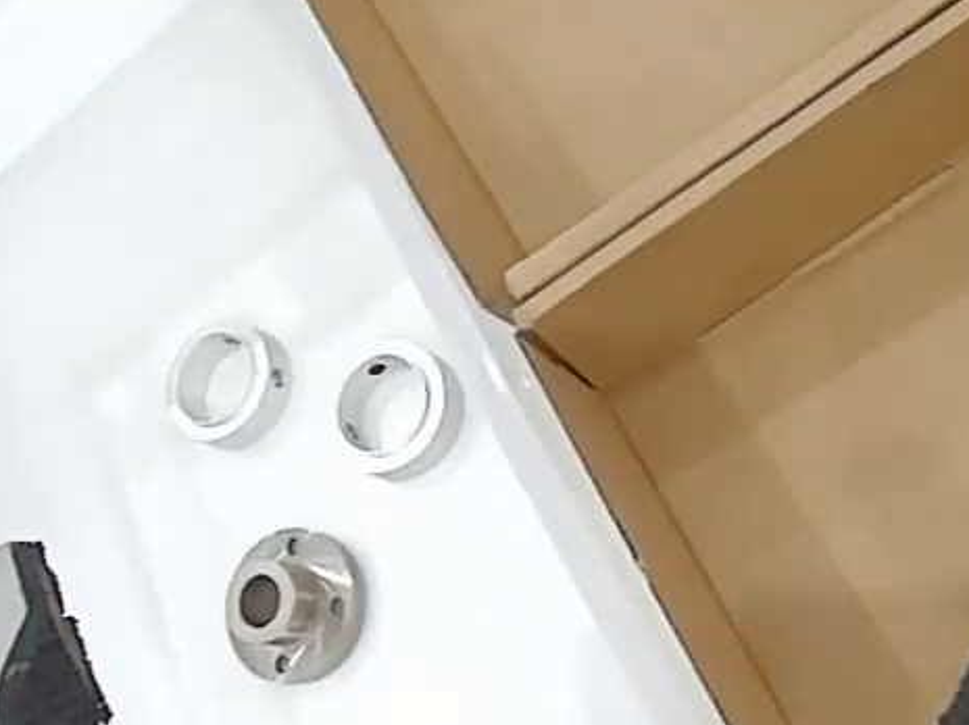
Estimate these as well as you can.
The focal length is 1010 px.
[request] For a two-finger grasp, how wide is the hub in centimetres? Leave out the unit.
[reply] 4.8
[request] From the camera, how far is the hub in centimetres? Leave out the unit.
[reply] 34.0
